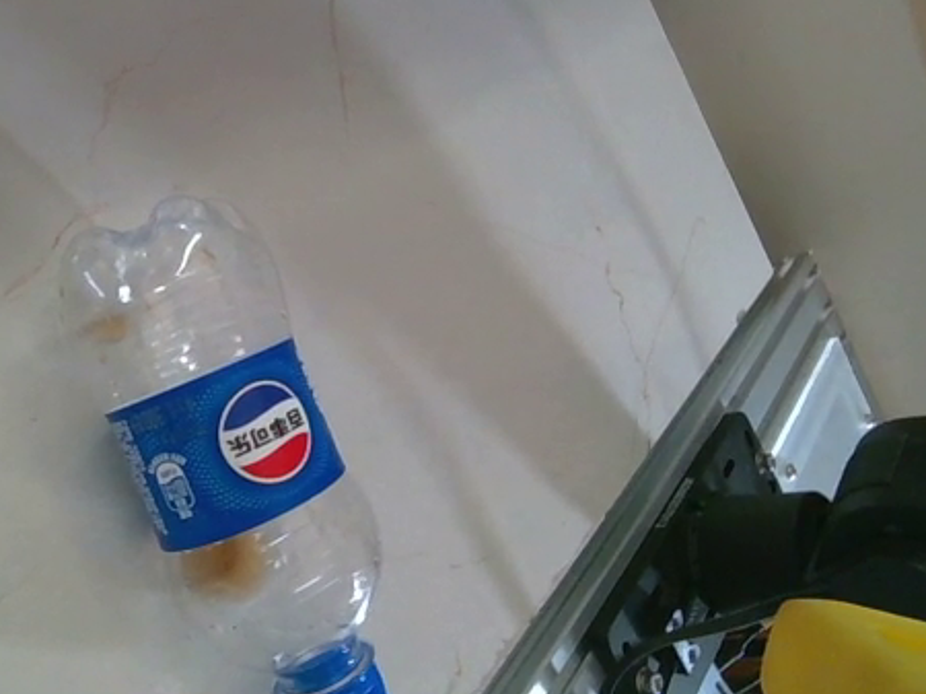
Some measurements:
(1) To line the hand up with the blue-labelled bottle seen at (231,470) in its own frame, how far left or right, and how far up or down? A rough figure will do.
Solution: left by 31 mm and down by 46 mm
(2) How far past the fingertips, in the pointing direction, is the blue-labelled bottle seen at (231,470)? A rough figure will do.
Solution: 102 mm
